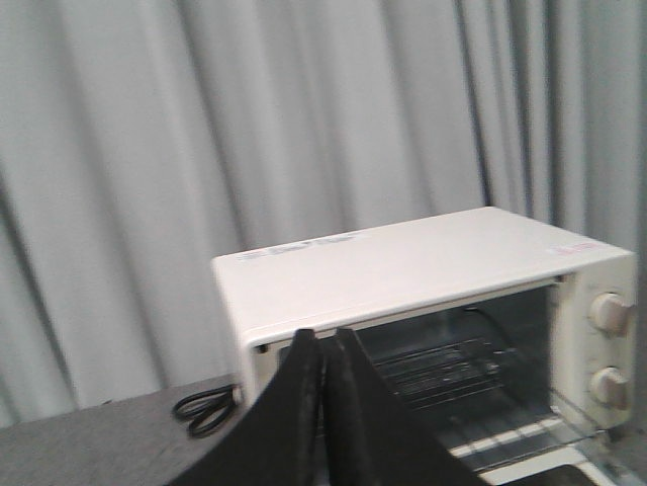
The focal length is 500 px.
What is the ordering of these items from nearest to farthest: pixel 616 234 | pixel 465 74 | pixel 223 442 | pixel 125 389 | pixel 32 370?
pixel 223 442
pixel 32 370
pixel 125 389
pixel 465 74
pixel 616 234

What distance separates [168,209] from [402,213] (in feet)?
1.034

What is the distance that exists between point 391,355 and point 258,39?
1.363 ft

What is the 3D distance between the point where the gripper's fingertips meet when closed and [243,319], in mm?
276

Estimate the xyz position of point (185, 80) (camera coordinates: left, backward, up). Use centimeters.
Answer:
(16.3, -59.1, 16.8)

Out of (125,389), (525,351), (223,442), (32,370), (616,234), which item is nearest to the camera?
(223,442)

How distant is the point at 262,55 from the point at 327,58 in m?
0.090

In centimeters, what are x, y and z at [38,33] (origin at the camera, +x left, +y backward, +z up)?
(31.1, -54.9, 20.6)

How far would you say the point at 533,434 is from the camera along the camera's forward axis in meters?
0.463

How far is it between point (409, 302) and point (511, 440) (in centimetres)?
18.6

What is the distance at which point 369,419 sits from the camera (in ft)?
0.248

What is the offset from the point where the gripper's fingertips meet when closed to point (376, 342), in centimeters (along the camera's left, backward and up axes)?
(-6.3, -47.7, -10.9)

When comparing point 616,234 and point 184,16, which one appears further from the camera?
point 616,234

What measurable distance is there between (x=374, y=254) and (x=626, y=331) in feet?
0.754

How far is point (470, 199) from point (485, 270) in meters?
0.363

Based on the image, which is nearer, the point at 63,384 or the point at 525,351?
the point at 525,351

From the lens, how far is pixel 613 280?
0.434 metres

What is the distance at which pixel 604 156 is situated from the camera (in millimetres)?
836

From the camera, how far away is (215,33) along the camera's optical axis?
0.624 metres

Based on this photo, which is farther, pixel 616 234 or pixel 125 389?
pixel 616 234

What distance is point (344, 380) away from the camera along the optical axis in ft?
0.286

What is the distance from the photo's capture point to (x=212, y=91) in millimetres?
636

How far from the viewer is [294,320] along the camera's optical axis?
37.3 cm

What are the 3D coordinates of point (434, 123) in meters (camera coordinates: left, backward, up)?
(-0.161, -0.732, 0.146)

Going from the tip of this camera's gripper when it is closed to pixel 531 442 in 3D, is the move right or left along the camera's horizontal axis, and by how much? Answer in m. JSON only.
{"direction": "right", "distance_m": 0.187}

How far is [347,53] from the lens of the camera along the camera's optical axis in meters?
0.647

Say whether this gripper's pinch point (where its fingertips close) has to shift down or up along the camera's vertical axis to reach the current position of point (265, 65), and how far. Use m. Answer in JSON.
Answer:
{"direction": "up", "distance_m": 0.228}
